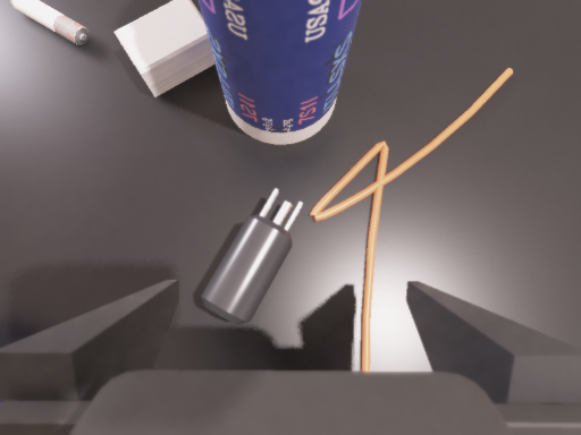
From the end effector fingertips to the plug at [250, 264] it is 2.7cm.
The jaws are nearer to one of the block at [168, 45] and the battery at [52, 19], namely the block.
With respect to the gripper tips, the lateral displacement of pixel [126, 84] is 9.1cm to the left.
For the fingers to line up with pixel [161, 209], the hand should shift 6.7cm to the left.
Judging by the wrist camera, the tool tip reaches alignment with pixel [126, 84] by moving up.
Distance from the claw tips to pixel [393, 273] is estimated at 7.3cm.
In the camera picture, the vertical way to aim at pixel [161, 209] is up.
